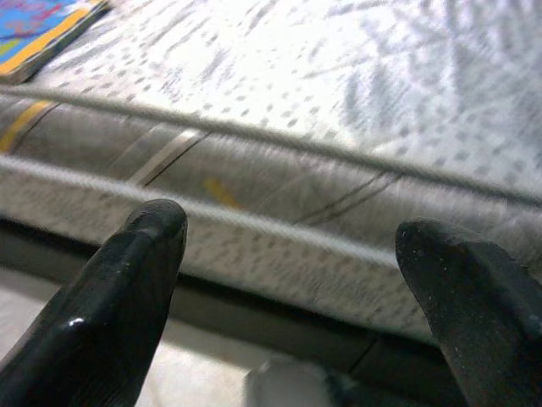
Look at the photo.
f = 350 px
how far pixel (149, 66) from pixel (499, 110)
Answer in inches. Round it. Just the number.

12

Find the difference in distance from the camera, pixel (499, 110) versus pixel (170, 228). Answer in inches. Round it. Just the number.

7

What depth does the camera see pixel (496, 214) at? Answer in inches. Round it. Just the number.

8

Please report the distance between the lens and pixel (248, 186). Answer in inches. Round it. Just the number.

10

What's the depth of pixel (517, 241) in this frame? Answer in inches. Round it. Just the number.

8

Measure how far pixel (170, 228) and pixel (517, 241) are from each other. Answer in inches. Round it. Just the number.

9

